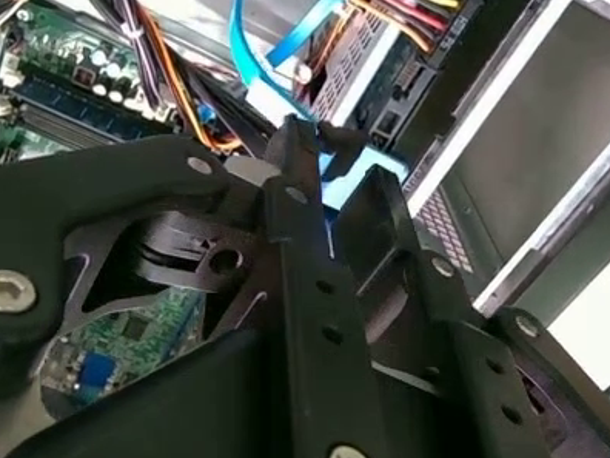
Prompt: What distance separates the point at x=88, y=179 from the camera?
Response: 0.092m

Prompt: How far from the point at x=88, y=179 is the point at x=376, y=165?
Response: 0.080m

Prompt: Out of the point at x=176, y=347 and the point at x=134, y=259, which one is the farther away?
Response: the point at x=176, y=347

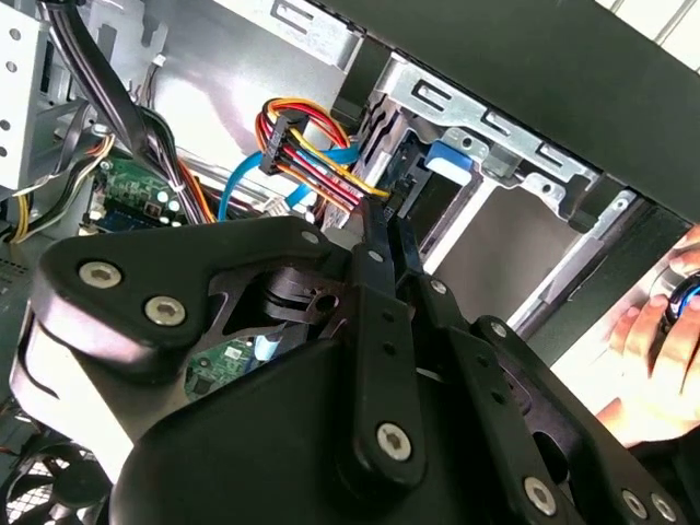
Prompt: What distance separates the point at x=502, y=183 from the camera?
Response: 0.159m

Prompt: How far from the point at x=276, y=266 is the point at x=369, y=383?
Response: 0.040m

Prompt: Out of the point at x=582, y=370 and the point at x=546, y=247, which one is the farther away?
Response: the point at x=582, y=370

